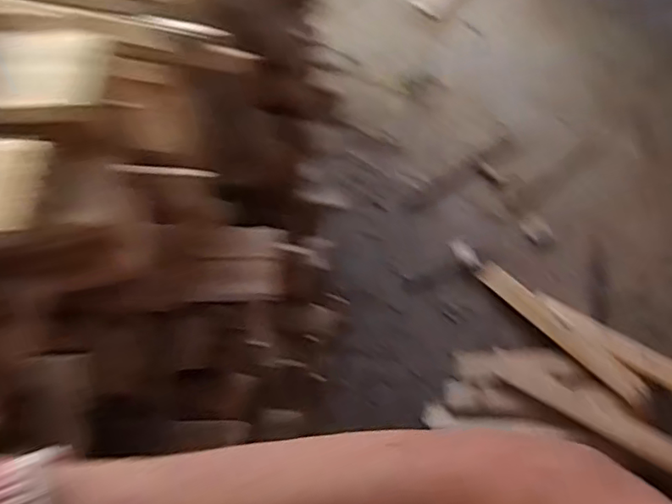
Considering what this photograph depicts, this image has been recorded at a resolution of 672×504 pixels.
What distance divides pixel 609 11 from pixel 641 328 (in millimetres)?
1322

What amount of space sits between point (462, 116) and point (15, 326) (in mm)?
1676

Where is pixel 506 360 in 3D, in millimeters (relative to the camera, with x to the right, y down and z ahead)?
(439, 278, 1473)

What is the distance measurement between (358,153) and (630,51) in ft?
3.64

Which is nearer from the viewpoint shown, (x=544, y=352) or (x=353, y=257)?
(x=544, y=352)

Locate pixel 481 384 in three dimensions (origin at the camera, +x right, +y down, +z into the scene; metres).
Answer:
(0.363, 0.329, 1.429)

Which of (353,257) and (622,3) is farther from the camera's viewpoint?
(622,3)

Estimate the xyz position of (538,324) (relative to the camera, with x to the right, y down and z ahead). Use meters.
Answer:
(0.533, 0.191, 1.497)

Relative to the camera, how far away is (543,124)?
1860 millimetres

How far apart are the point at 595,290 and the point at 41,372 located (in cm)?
150.1

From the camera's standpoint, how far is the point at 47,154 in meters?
0.37

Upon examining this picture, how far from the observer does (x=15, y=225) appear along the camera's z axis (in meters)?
0.35

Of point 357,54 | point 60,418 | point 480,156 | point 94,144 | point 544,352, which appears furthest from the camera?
point 357,54

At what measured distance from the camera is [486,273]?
5.260 feet

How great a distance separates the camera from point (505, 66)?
204.6cm

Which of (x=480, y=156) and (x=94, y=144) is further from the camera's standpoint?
(x=480, y=156)

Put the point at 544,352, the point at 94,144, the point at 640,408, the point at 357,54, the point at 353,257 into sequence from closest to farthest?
1. the point at 94,144
2. the point at 640,408
3. the point at 544,352
4. the point at 353,257
5. the point at 357,54

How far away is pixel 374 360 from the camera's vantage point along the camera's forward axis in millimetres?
1547

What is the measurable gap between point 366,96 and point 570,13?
35.58 inches

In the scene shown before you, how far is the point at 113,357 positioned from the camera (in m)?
0.47

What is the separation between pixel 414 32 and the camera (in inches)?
78.98

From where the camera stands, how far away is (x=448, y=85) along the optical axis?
190.7 cm

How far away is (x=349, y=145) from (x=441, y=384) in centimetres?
80.3
